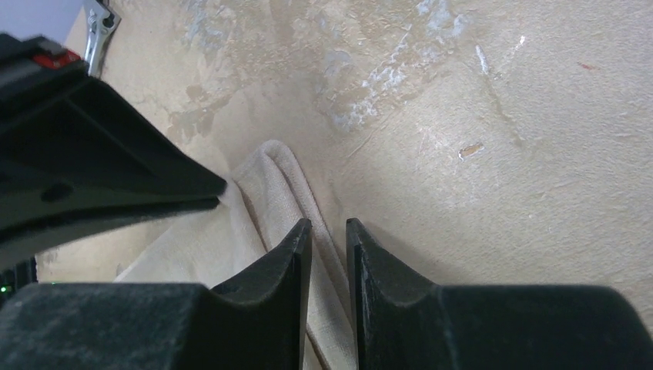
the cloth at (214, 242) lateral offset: left: 0.071 metres
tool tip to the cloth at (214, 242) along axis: 0.022 metres
